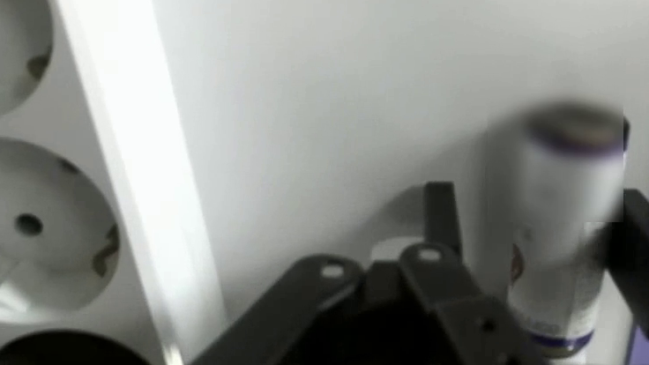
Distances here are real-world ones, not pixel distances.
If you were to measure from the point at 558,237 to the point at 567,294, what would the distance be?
0.058 ft

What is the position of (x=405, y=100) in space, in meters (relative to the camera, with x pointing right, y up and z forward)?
(0.020, 0.021, 0.160)

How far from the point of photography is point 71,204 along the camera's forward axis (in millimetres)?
152

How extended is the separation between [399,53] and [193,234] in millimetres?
68

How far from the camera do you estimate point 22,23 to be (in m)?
0.134

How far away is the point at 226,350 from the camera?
0.101m

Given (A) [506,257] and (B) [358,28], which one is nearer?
(B) [358,28]

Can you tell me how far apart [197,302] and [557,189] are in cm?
9.1

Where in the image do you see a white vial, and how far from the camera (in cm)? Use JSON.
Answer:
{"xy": [558, 285], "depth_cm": 15.7}

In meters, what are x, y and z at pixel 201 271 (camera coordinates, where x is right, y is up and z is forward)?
(-0.030, -0.022, 0.170)

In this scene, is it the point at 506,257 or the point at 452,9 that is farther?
the point at 506,257

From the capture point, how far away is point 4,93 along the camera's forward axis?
13.1 centimetres

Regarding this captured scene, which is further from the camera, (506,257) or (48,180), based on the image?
(506,257)

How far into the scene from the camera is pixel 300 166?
169 mm

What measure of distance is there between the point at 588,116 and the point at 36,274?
13.0 centimetres

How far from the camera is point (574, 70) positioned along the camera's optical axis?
15.4 cm

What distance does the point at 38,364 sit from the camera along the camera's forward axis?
142mm

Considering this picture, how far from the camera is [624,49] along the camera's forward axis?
15.1 centimetres
